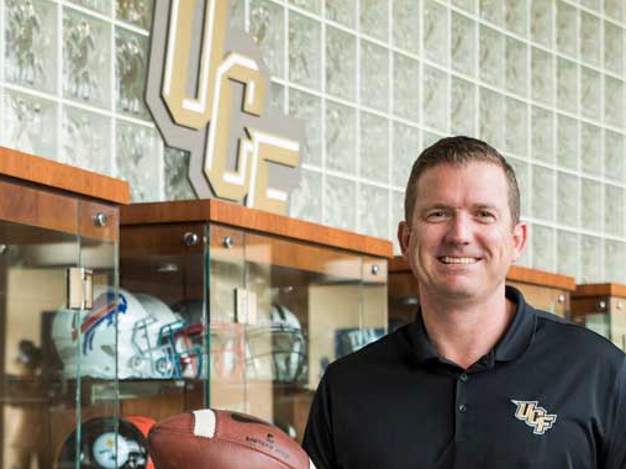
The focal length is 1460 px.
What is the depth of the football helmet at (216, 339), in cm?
306.4
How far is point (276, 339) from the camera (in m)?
3.350
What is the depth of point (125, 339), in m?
2.922
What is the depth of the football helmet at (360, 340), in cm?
364.3
